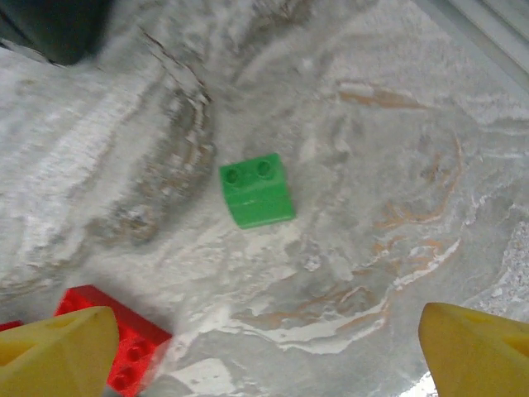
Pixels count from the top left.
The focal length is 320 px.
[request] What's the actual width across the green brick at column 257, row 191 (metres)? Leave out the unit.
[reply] 0.032
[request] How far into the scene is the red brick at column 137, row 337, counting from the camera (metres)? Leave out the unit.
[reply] 0.170
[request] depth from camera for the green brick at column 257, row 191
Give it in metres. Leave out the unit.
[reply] 0.160
